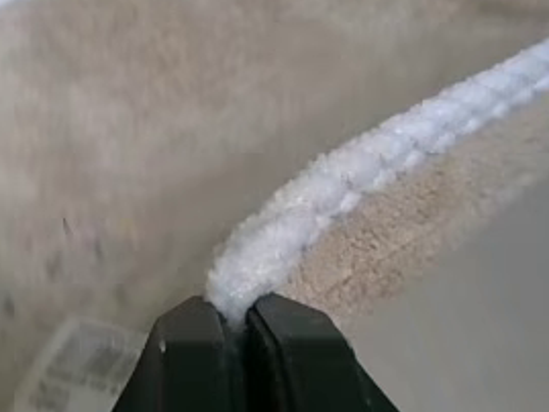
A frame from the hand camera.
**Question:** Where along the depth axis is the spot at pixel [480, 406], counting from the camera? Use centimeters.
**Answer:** 22.8 cm

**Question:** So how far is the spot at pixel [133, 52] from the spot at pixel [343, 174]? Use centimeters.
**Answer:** 16.8 cm

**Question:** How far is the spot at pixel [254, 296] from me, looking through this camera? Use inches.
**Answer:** 3.7 in

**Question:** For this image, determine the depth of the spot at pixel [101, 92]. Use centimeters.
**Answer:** 24.5 cm

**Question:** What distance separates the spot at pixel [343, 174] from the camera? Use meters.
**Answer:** 0.109 m

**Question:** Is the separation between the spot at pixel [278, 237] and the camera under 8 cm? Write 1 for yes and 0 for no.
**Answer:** 0

